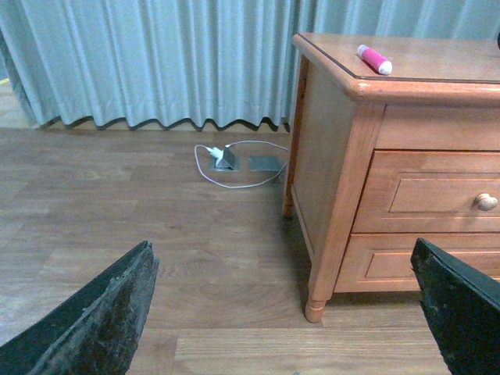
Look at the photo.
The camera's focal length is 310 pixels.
1. What's the remaining forward stroke to the pink marker?
About 31.6 cm.
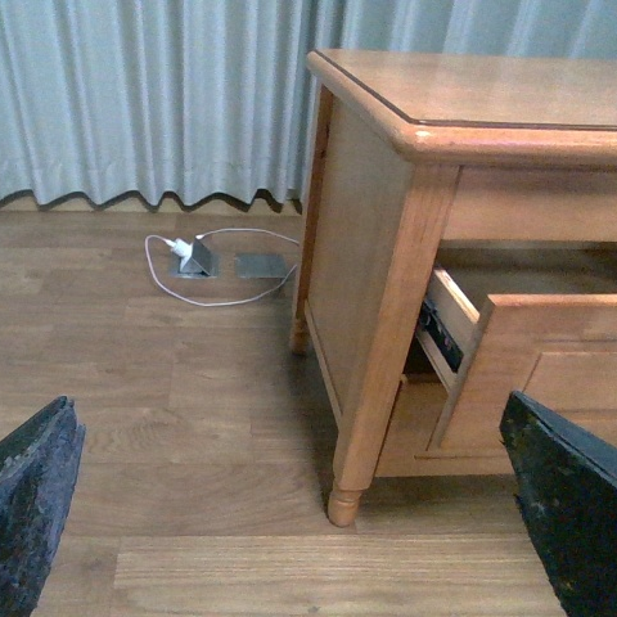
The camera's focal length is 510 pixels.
2. What's the remaining forward stroke to the drawer at 548,324?
About 21.2 cm.
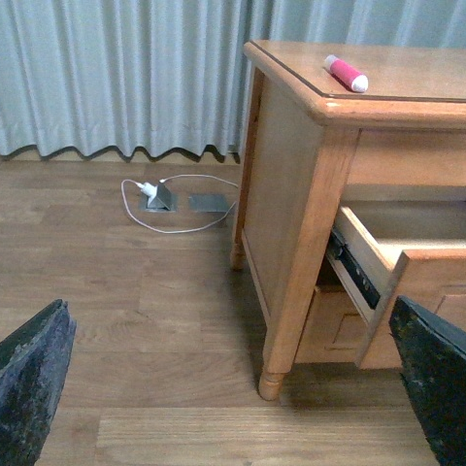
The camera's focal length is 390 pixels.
3. What's the remaining forward stroke to the drawer at 432,252?
About 18.1 cm.
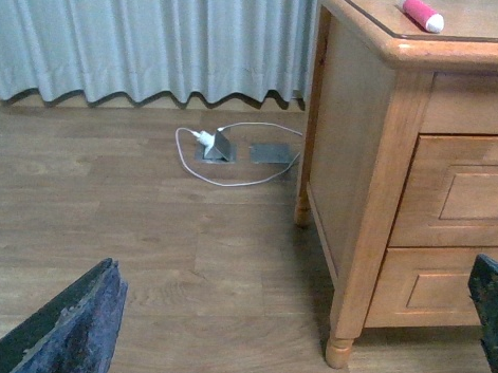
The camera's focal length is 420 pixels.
4. What's the remaining forward stroke to the drawer at 473,193?
About 32.0 cm.
